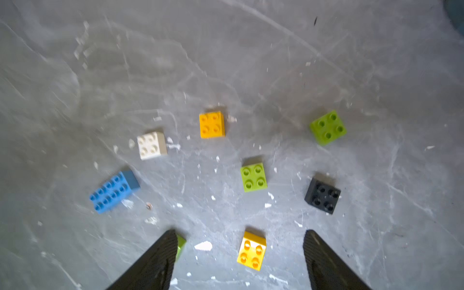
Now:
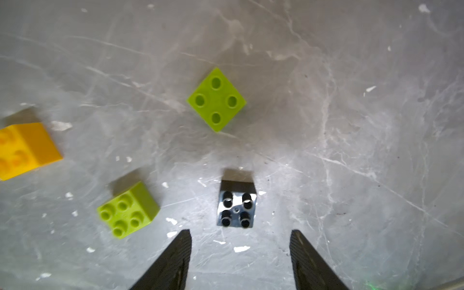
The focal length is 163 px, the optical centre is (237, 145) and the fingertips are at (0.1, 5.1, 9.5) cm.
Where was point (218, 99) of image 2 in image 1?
[332, 125]
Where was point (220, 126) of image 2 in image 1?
[328, 141]
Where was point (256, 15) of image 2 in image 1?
[357, 89]
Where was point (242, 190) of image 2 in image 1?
[329, 186]
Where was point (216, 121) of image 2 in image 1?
[328, 137]
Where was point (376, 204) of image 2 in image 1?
[432, 238]
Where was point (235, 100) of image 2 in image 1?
[342, 129]
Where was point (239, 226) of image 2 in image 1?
[324, 211]
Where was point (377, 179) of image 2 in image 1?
[433, 216]
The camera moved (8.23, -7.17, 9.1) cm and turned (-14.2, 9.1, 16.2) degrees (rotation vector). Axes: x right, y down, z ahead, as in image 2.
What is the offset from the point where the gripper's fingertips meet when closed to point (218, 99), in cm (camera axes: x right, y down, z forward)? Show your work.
Match in image 1: (332, 125)
Lens distortion: small
Without the rotation = (332, 125) rotated by (14.2, -9.1, -16.2) degrees = (291, 62)
Shift in x = 291 - 218 = 73 px
Pixels from centre = 291 - 237 = 54 px
Depth = (focal length × move right - pixels from centre × move ahead) / shift = (163 × 8.23 - 54 × 9.1) / 73 = (1341.49 - 491.4) / 73 = 850.09 / 73 = 11.6 cm
Right of the camera ≈ -1.3 cm
Down from the camera ≈ -3.1 cm
From the fingertips = (right, down, depth) - fingertips = (-1.3, -3.1, 11.6) - (0.1, 5.1, 9.5) = (-1.4, -8.2, 2.1) cm
Would closing now pinch that exact spot? no
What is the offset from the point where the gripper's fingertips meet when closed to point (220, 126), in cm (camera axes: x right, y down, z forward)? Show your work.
Match in image 1: (328, 141)
Lens distortion: small
Without the rotation = (328, 141) rotated by (14.2, -9.1, -16.2) degrees = (291, 80)
Shift in x = 291 - 220 = 71 px
Pixels from centre = 291 - 237 = 54 px
Depth = (focal length × move right - pixels from centre × move ahead) / shift = (163 × 8.23 - 54 × 9.1) / 71 = (1341.49 - 491.4) / 71 = 850.09 / 71 = 12.0 cm
Right of the camera = (x - centre x) × depth / focal length = (220 - 237) × 12.0 / 163 = -1.3 cm
Down from the camera = (y - centre y) × depth / focal length = (126 - 145) × 12.0 / 163 = -1.4 cm
From the fingertips = (right, down, depth) - fingertips = (-1.3, -1.4, 12.0) - (0.1, 5.1, 9.5) = (-1.4, -6.5, 2.5) cm
Would closing now pinch that exact spot? no
